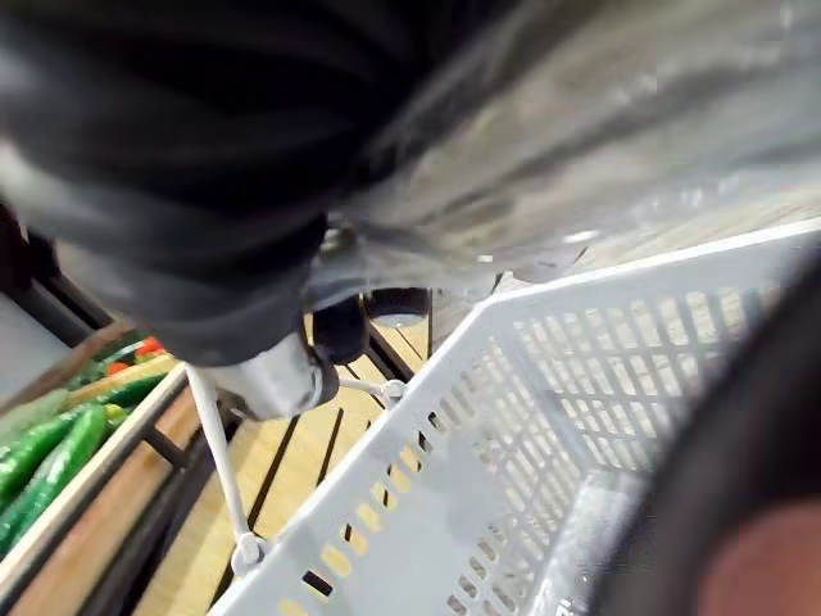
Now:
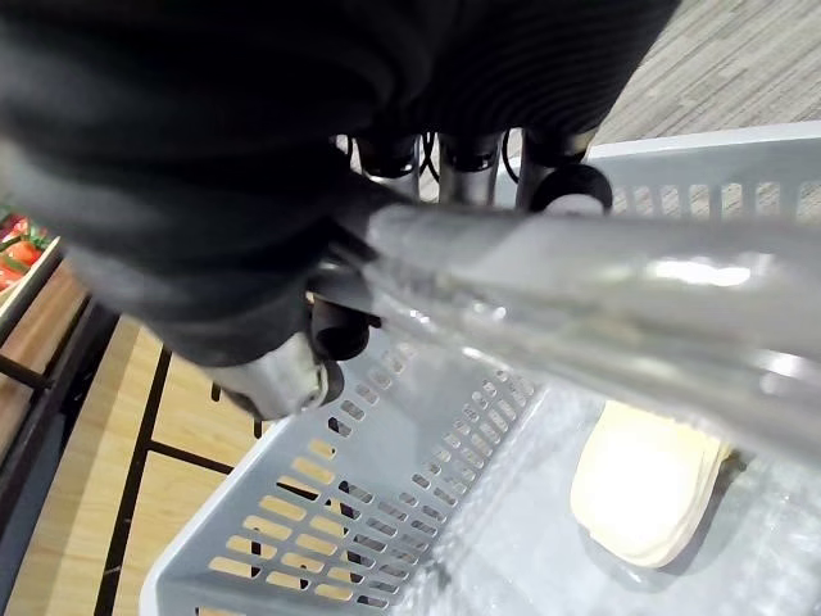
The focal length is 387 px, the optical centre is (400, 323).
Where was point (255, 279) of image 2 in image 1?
on the gripper
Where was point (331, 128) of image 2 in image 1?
on the gripper
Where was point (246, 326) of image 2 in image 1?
on the gripper
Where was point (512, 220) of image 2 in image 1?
moved
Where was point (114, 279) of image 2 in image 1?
on the gripper
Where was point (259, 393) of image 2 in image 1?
on the gripper
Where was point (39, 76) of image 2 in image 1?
on the gripper
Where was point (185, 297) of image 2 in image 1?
on the gripper
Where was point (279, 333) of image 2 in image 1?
on the gripper
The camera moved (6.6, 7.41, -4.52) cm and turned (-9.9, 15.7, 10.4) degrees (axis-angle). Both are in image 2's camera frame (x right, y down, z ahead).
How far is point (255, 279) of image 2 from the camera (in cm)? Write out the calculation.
In image 1: it moves with the camera, so can't triangulate
Estimated depth ≈ 6.6 cm
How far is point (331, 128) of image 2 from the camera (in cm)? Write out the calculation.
In image 1: it moves with the camera, so can't triangulate
Estimated depth ≈ 5.6 cm
